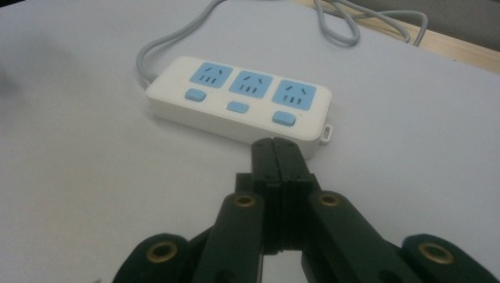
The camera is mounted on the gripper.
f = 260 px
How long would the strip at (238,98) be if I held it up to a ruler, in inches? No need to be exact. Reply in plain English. In the real world, the longest dimension of the strip at (238,98) is about 7 in.
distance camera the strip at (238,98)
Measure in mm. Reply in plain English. Along the camera's viewing axis, the strip at (238,98) is 232 mm out.
